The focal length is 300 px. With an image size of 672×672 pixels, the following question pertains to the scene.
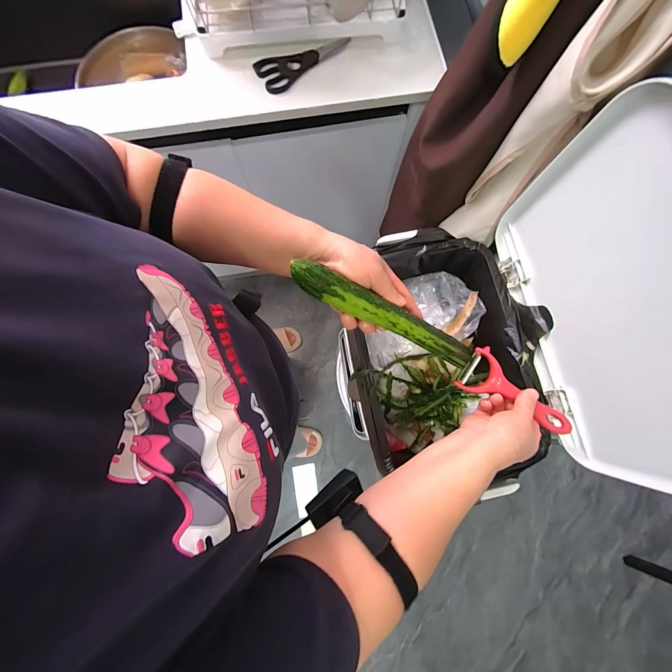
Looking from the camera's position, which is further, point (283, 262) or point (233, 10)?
point (233, 10)

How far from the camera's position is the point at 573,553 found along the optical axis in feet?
3.670

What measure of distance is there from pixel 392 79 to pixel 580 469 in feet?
5.384

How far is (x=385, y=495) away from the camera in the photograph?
0.307m

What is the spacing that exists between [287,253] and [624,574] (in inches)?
65.41

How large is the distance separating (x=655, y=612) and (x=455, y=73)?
192.2cm

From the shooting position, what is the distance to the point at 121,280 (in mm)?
177

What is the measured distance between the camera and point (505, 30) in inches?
11.79

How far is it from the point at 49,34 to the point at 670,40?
1192mm

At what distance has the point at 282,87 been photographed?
1.889 ft

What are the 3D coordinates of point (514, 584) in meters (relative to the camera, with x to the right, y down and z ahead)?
(0.639, 0.892, 1.071)

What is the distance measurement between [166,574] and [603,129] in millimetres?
501

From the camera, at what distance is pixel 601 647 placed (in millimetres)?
1103

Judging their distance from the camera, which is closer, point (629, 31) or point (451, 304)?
point (629, 31)

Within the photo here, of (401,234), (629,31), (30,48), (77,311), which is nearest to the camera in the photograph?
(77,311)

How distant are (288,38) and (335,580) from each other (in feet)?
2.774

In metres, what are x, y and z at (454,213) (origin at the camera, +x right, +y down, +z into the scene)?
(0.206, -0.213, 0.518)

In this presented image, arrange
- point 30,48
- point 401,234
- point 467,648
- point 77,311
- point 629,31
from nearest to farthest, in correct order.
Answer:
1. point 77,311
2. point 629,31
3. point 401,234
4. point 30,48
5. point 467,648

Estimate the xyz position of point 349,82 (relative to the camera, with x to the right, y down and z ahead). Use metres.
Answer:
(0.026, -0.498, 0.587)

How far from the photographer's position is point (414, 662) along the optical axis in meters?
1.049

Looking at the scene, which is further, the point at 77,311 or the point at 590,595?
the point at 590,595

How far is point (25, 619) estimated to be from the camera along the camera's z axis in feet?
0.343

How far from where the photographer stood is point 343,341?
3.009 feet
